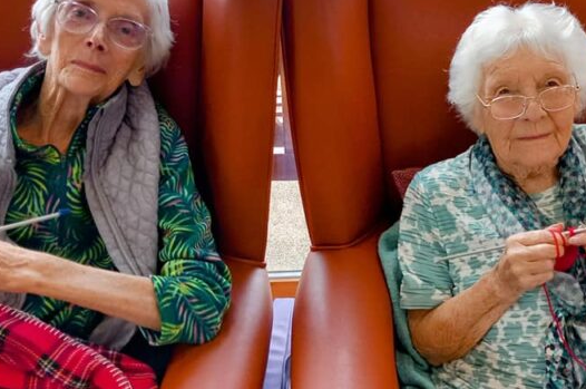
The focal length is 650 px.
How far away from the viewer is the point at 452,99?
131cm

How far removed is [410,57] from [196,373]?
0.81 meters

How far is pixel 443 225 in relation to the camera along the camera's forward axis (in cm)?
121

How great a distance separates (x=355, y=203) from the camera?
4.45 ft

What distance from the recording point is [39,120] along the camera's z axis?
1.28m

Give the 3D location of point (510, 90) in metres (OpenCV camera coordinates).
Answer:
(0.39, -0.18, 1.18)

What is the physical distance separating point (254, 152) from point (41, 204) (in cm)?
42

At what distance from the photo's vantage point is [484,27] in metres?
1.23

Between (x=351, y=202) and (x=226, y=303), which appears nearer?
(x=226, y=303)

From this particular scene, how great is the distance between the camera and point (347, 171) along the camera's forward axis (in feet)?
4.36

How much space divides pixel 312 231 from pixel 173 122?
1.21ft

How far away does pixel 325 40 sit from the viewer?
50.5 inches

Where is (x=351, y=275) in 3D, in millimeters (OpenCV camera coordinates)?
(113, 158, 1259)

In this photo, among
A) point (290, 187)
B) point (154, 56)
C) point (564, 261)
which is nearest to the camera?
point (564, 261)

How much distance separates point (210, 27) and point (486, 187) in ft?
2.06

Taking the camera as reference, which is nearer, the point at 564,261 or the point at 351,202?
the point at 564,261

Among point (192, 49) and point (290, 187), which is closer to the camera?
point (192, 49)

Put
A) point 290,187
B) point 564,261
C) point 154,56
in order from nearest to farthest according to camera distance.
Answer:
point 564,261 < point 154,56 < point 290,187

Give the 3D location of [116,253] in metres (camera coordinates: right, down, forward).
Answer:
(-0.32, 0.11, 1.17)

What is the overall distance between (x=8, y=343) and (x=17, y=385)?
70 mm

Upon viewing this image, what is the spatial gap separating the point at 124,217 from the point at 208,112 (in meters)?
0.29

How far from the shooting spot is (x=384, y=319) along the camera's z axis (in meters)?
1.17

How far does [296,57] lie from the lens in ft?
4.27
